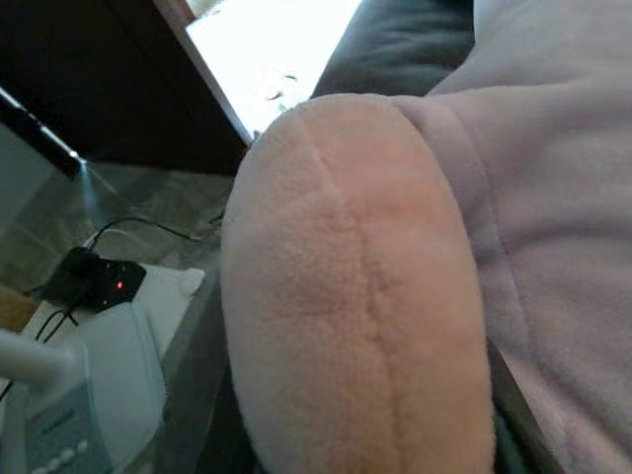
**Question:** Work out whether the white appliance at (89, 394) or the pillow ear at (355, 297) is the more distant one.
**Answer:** The white appliance, it's more distant.

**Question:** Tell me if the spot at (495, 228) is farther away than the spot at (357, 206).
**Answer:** yep

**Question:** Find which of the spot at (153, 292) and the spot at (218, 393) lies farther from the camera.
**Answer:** The farther one is the spot at (153, 292).

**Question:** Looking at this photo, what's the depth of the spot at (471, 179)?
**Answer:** About 9 centimeters.

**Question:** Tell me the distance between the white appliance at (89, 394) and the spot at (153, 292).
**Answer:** Best guess: 18 centimeters.

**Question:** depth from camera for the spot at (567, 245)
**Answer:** Approximately 9 centimeters.

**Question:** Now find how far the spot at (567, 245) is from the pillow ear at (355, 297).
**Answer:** About 6 centimeters.

